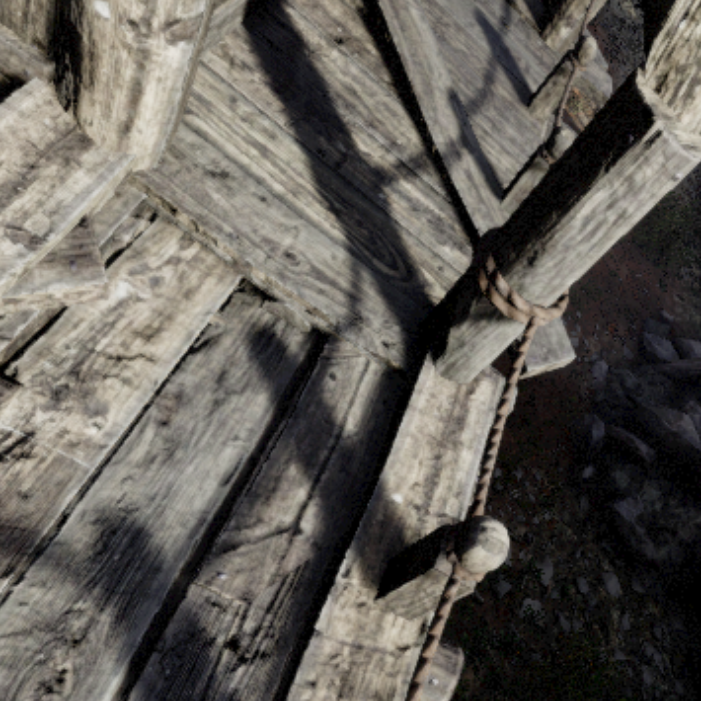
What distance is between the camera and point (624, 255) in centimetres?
917

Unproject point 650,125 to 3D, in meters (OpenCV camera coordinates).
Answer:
(1.05, -0.79, 2.10)

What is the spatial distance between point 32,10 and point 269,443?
202cm

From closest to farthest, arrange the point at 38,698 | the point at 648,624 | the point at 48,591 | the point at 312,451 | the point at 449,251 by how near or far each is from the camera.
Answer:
the point at 38,698 < the point at 48,591 < the point at 312,451 < the point at 449,251 < the point at 648,624

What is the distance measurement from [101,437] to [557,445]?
5342mm

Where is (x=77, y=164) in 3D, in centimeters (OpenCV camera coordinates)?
(-112, -78, 275)

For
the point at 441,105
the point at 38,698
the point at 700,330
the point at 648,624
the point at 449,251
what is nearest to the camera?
the point at 38,698

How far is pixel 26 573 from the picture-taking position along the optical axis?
7.63 feet

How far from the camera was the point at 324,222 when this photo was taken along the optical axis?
11.7ft

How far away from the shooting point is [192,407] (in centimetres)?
287

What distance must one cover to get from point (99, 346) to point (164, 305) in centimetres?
35

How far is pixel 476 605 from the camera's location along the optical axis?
18.1 feet

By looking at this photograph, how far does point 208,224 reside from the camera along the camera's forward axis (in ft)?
10.1

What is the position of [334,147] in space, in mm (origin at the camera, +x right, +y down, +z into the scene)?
(-81, -1254, 3884)

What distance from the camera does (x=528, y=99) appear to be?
5.51 metres

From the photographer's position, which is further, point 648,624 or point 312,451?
point 648,624

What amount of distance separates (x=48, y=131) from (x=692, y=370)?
25.5 ft

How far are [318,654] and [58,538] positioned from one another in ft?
3.49

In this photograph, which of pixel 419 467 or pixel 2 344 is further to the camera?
pixel 419 467

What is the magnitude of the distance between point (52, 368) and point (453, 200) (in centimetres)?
275

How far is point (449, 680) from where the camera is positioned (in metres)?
2.79

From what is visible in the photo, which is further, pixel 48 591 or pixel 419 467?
pixel 419 467

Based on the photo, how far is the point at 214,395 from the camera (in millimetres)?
2943
